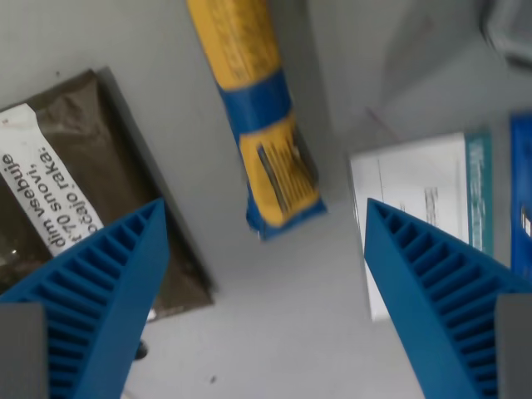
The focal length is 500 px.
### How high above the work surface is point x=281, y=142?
0.031 m

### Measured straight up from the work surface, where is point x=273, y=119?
0.031 m

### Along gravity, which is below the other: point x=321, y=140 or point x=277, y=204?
point x=321, y=140

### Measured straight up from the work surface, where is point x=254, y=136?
0.032 m

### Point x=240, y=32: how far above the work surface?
0.034 m

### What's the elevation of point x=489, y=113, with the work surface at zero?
0.000 m

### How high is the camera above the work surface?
0.256 m

